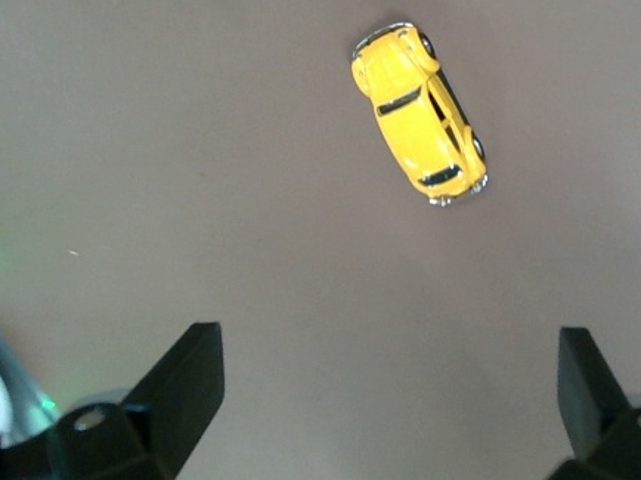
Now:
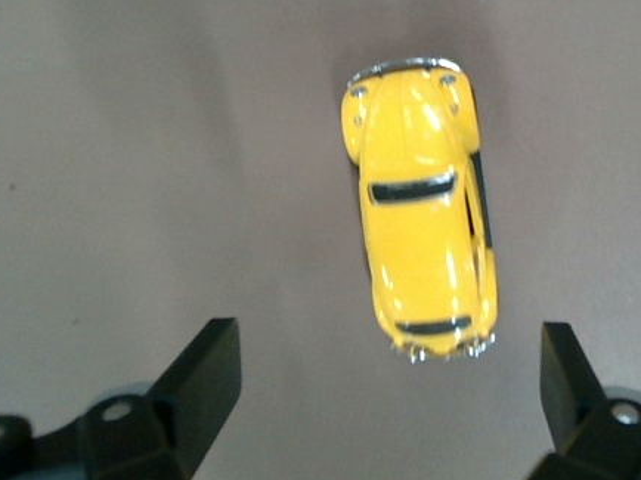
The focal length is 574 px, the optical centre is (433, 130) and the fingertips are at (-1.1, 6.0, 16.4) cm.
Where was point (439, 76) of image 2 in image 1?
[398, 32]
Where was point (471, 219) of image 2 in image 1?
[440, 110]
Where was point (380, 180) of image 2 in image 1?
[382, 102]
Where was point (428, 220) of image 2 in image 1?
[413, 116]
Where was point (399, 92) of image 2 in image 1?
[378, 50]
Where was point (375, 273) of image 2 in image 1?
[398, 155]
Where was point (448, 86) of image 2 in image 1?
[404, 37]
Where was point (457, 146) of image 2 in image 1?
[417, 71]
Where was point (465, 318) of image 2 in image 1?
[457, 167]
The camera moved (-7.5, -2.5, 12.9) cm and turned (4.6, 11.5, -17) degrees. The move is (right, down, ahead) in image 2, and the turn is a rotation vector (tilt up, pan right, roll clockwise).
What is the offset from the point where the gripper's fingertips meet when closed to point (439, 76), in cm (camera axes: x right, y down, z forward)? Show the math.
In image 1: (398, 32)
Lens distortion: small
With the camera's turn undone = (398, 32) rotated by (-4.6, -11.5, 17) degrees = (306, 53)
Parallax in x = 306 − 439 = -133 px
Pixels from centre = 306 − 433 = -127 px
Depth = (focal length × move right − pixels from centre × move ahead) / parallax = (574 × (-7.5) − (-127) × 12.9) / (-133) = (-4305 − (-1638.3)) / (-133) = -2666.7 / (-133) = 20.1 cm
Right of the camera = (x − centre x) × depth / focal length = (439 − 433) × 20.1 / 574 = 0.2 cm
Down from the camera = (y − centre y) × depth / focal length = (76 − 130) × 20.1 / 574 = -1.9 cm
From the fingertips = (right, down, depth) − fingertips = (0.2, -1.9, 20.1) − (-1.1, 6.0, 16.4) = (1.3, -7.9, 3.7) cm
If I closed now, would that point be between the fingertips? no
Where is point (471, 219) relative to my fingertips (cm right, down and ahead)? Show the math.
In image 1: (440, 110)
Lens distortion: small
With the camera's turn undone = (440, 110) rotated by (-4.6, -11.5, 17) degrees = (324, 141)
Parallax in x = 324 − 471 = -147 px
Pixels from centre = 324 − 433 = -109 px
Depth = (focal length × move right − pixels from centre × move ahead) / parallax = (574 × (-7.5) − (-109) × 12.9) / (-147) = (-4305 − (-1406.1)) / (-147) = -2898.9 / (-147) = 19.7 cm
Right of the camera = (x − centre x) × depth / focal length = (471 − 433) × 19.7 / 574 = 1.3 cm
Down from the camera = (y − centre y) × depth / focal length = (219 − 130) × 19.7 / 574 = 3.1 cm
From the fingertips = (right, down, depth) − fingertips = (1.3, 3.1, 19.7) − (-1.1, 6.0, 16.4) = (2.4, -2.9, 3.3) cm
If I closed now, would that point be between the fingertips? no
